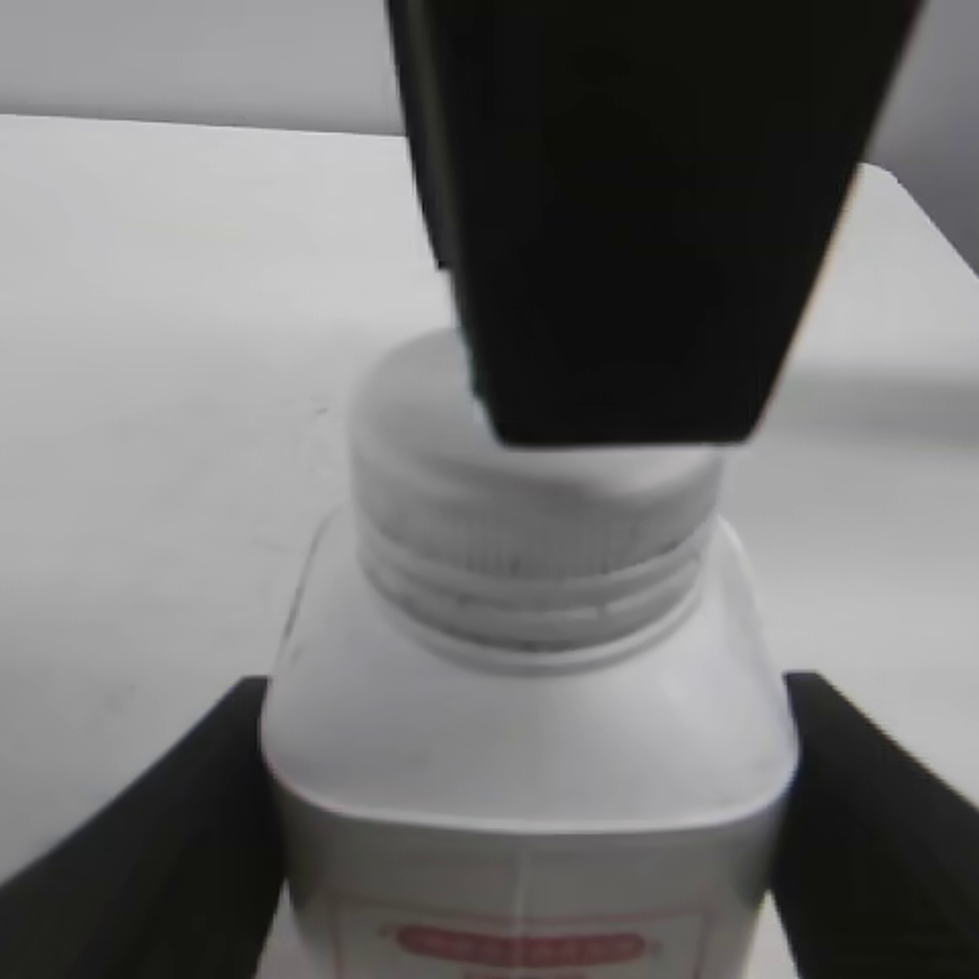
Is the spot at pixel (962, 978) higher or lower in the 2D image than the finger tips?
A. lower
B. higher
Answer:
A.
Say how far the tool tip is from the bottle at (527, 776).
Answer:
2.7 centimeters
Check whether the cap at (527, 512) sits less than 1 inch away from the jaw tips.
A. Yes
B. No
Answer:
B.
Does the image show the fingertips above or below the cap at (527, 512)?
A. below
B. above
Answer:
A.
